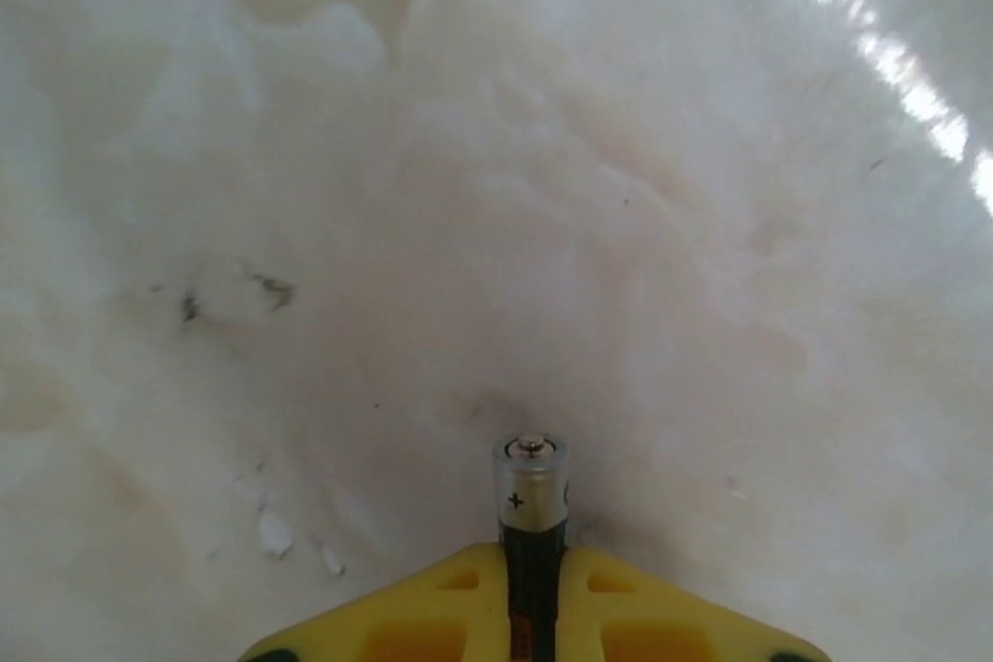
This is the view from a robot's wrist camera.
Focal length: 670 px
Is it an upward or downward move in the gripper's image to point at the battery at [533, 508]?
Up
